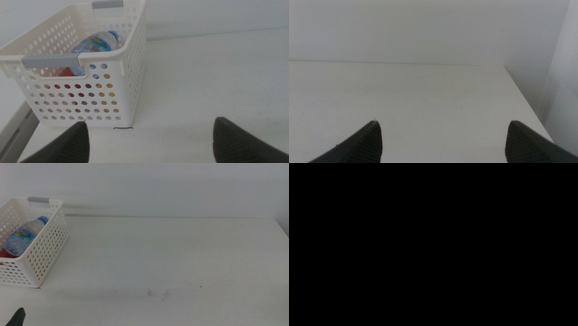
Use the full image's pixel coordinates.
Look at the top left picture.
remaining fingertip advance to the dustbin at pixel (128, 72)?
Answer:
The along-axis distance from the fingertips to the dustbin at pixel (128, 72) works out to 0.170 metres.
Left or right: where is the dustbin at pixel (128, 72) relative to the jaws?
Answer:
The dustbin at pixel (128, 72) is positioned to the gripper's left.
